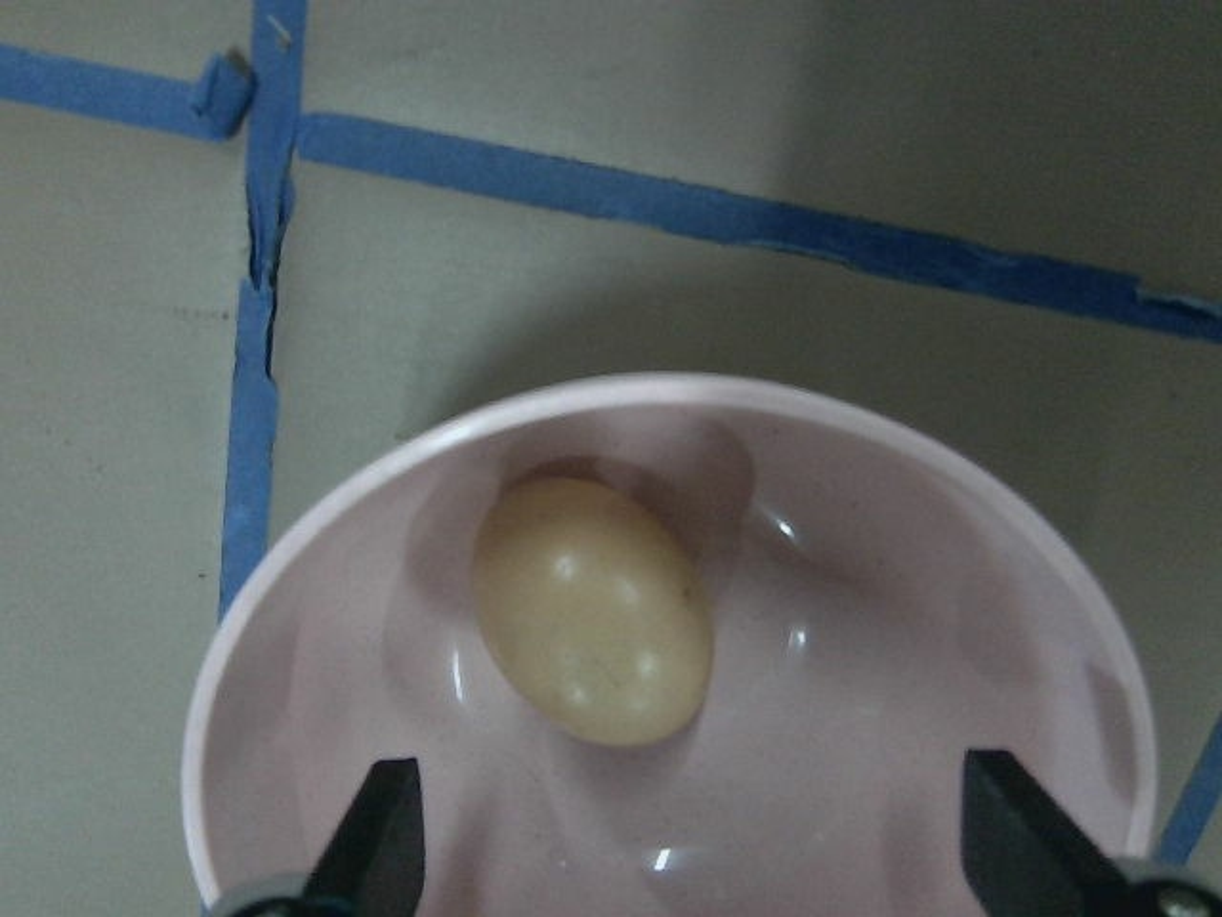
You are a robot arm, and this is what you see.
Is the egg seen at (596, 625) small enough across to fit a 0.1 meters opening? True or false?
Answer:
true
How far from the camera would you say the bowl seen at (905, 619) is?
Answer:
17.9 centimeters
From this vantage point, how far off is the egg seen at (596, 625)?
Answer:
16.9 centimeters
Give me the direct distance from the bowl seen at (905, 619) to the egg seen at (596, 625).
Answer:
6.3 centimeters
